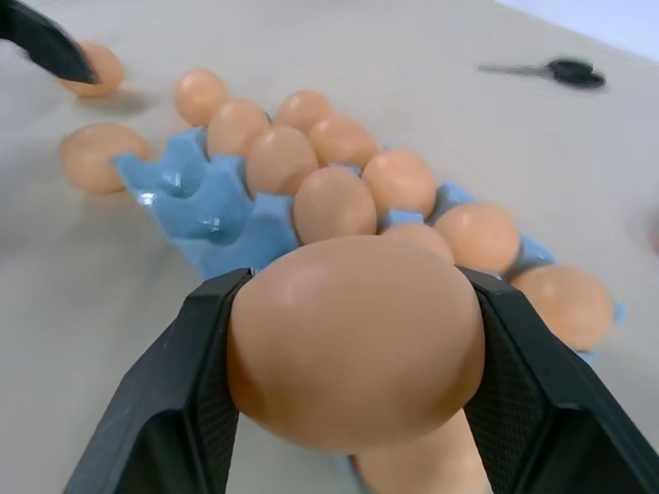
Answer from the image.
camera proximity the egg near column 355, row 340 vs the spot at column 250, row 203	The egg near column 355, row 340
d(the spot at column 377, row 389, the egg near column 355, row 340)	9 mm
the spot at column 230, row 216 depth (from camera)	228 mm
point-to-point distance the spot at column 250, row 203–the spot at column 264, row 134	43 mm
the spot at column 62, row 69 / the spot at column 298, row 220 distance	155 mm
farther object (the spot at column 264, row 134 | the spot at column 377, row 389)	The spot at column 264, row 134
